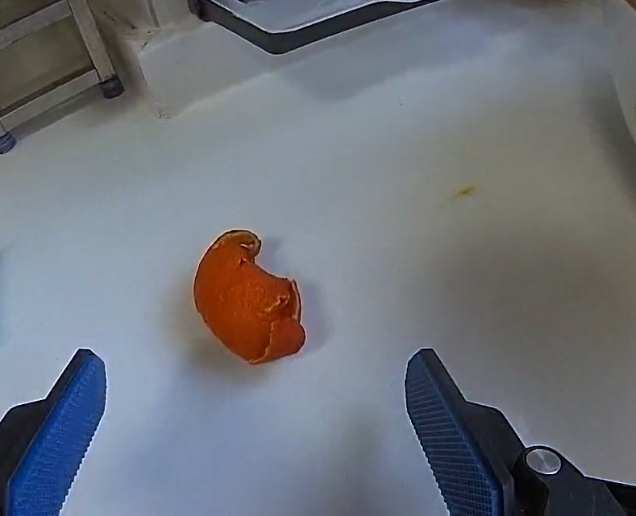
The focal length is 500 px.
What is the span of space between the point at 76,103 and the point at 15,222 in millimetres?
93

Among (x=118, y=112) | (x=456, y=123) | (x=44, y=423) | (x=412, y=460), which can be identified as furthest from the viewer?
(x=118, y=112)

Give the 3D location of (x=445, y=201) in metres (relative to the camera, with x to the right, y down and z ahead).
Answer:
(0.049, -0.021, 0.186)

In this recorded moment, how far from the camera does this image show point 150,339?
0.16 meters

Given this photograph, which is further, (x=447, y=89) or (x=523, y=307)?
(x=447, y=89)

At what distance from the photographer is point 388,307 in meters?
0.16

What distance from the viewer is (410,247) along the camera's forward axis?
174 mm

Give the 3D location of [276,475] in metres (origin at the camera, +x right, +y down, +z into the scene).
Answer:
(-0.010, 0.060, 0.128)

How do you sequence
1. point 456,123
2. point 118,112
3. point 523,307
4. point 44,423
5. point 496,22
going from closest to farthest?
point 44,423, point 523,307, point 456,123, point 118,112, point 496,22

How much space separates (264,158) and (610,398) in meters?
0.16

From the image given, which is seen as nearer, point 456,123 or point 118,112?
point 456,123

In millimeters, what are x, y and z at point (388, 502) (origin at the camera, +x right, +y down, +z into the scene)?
(21, 66, 122)

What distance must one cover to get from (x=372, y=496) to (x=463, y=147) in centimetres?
14.5

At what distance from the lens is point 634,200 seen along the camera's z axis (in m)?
0.18

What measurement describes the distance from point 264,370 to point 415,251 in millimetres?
66

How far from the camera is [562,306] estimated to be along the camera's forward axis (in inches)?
6.09

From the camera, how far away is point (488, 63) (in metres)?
0.24

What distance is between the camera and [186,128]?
22.5cm

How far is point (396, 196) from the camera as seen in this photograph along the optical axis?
0.621ft

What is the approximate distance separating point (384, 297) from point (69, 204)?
0.14m

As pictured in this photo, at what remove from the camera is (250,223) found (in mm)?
186

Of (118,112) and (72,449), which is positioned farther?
(118,112)

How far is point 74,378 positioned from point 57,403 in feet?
0.03
